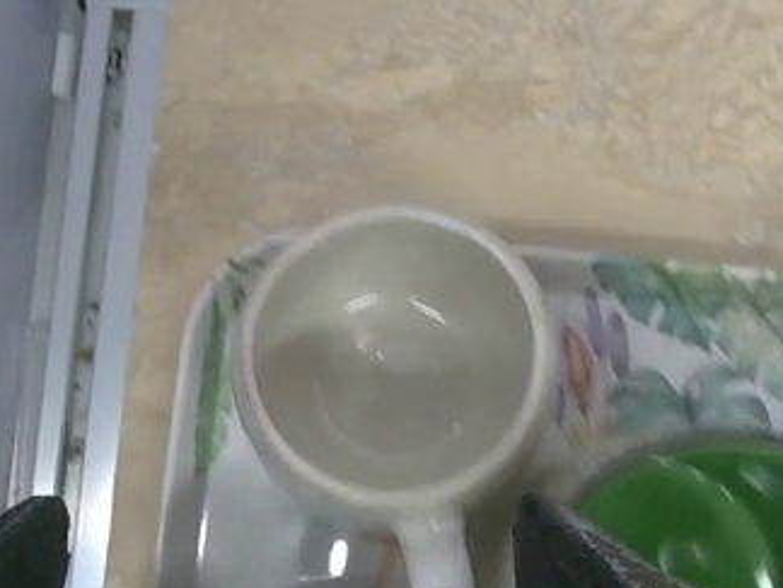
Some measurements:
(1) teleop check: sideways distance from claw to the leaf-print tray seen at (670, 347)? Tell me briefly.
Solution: Maybe 12.2 cm to the right.
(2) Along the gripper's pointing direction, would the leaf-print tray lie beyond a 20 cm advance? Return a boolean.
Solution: False
